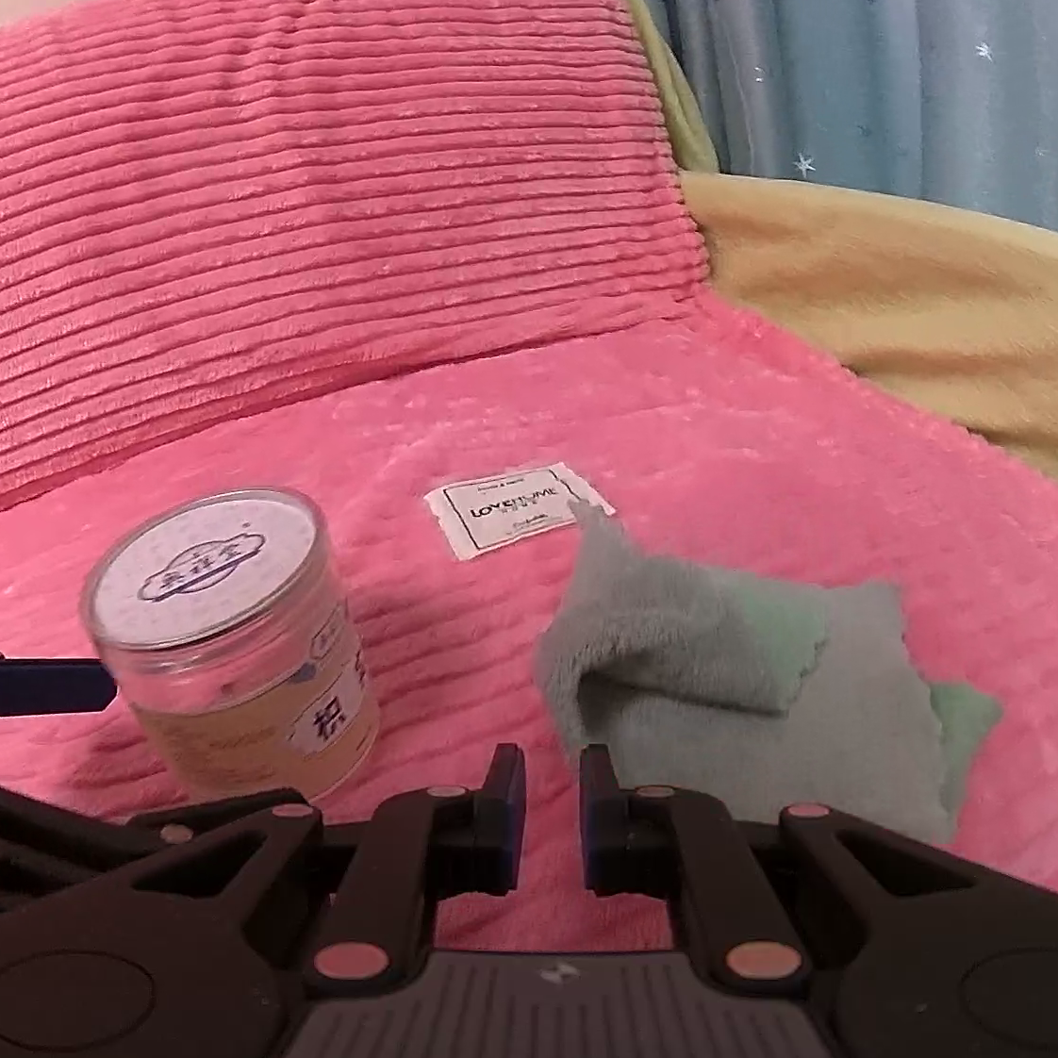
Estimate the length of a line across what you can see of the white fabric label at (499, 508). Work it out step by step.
True span ≈ 8.3 cm
Opposite edges: (440, 528), (585, 480)
Span in pixels = √((585 - 440)² + (528 - 480)²) = 153 px
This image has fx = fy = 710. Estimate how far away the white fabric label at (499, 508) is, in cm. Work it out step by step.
Depth = focal length · true span / span in pixels = 710 · 8.3 / 153 = 38.5 cm
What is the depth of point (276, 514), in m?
0.21
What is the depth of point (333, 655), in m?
0.20
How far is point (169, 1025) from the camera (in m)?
0.04
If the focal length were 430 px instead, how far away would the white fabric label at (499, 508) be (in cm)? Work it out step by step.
Depth = focal length · true span / span in pixels = 430 · 8.3 / 153 = 23.3 cm
